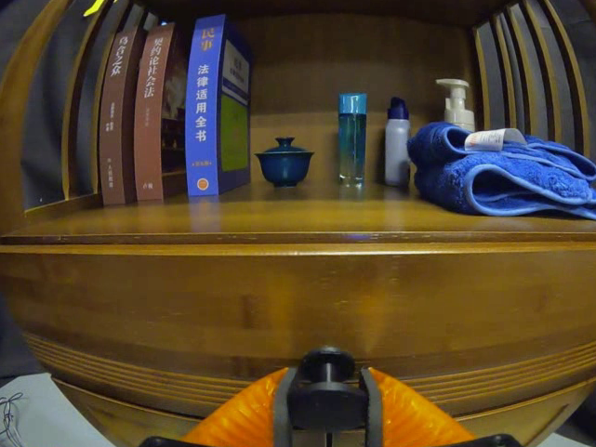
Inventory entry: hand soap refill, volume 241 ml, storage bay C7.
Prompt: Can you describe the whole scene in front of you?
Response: A wooden shelf with slatted sides holds three upright books on the left, a dark blue lidded cup near the middle, and several bottles and a folded blue towel on the right. Below the shelf is a curved wooden front. Your orange and black gripper shows at the bottom of the view.

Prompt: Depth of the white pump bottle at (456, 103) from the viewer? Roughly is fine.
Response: 36 cm.

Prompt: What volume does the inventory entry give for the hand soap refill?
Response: 241 ml

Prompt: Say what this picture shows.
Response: It shows a wooden shelf with books, a lidded cup, bottles and a blue towel, seen from just above your gripper.

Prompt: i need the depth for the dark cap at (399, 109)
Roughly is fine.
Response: 38 cm.

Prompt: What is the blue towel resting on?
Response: The blue towel is resting on the wooden shelf.

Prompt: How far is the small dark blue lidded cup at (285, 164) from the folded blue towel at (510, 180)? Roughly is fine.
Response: 27 cm.

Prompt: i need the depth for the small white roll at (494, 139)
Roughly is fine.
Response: 18 cm.

